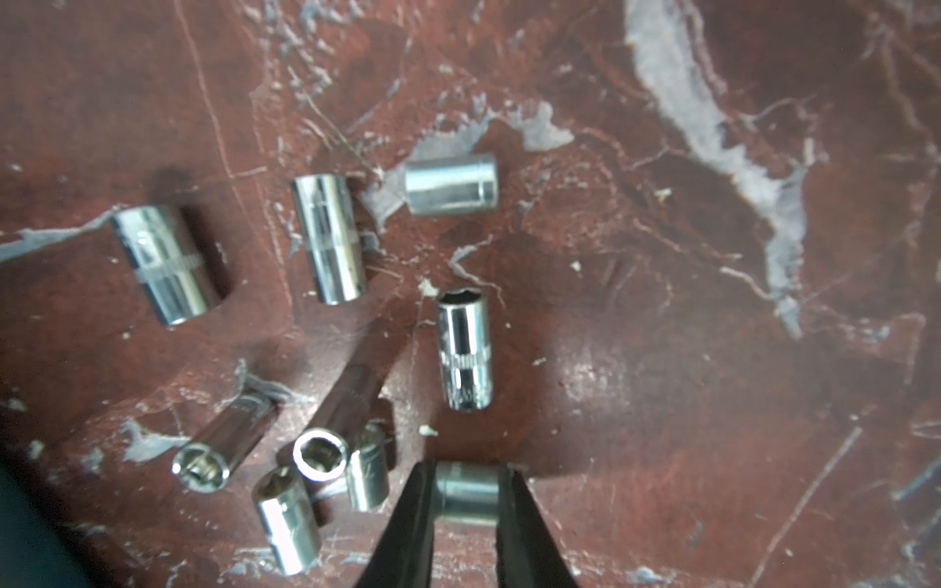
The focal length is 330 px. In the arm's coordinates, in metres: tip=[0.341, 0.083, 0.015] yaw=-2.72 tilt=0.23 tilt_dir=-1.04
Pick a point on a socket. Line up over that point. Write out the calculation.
Socket: pixel (469, 493)
Where the gripper would land: (465, 477)
Error right in the picture ≈ 0.001 m
Error up in the picture ≈ 0.000 m
Picture right, in the arm's axes = (cos(yaw), sin(yaw)) = (cos(-2.72), sin(-2.72)) = (-0.912, -0.409)
Picture up, in the arm's axes = (-sin(yaw), cos(yaw)) = (0.409, -0.912)
Move = error right · picture right + error up · picture up = 0.001 · (-0.912, -0.409) + 0.000 · (0.409, -0.912) = (-0.001, 0.000) m
Target = tip + move = (0.341, 0.083) + (-0.001, 0.000) = (0.340, 0.083) m
Distance to move = √((-0.001)² + 0.000²) = 0.001 m
Lined up already (within 0.02 m)? 0.001 < 0.02, so yes
